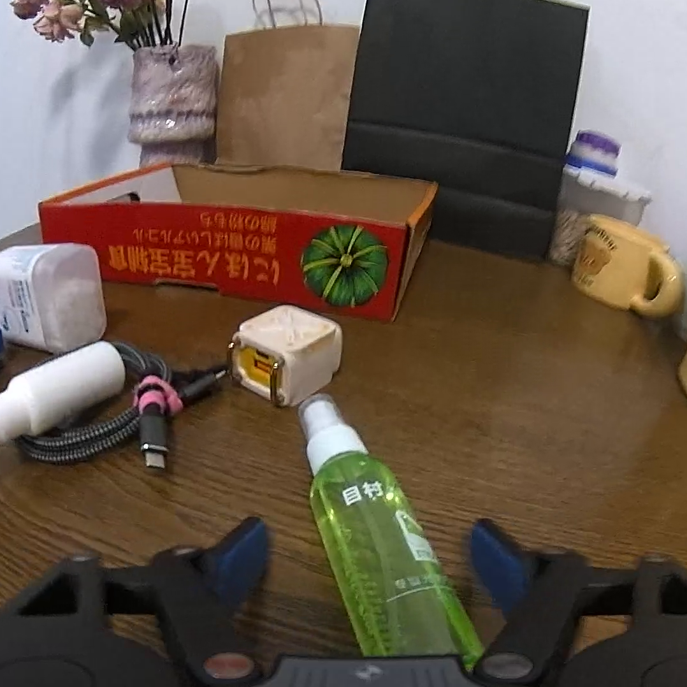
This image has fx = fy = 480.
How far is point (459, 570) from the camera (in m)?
0.170
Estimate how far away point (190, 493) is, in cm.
18.4
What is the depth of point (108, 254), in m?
0.333
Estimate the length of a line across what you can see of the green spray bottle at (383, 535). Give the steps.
Real size ~ 3.1 cm
Opposite edges: (329, 563), (415, 519)
Size in pixels = sqrt((415 - 329)**2 + (563 - 519)**2) = 97 px
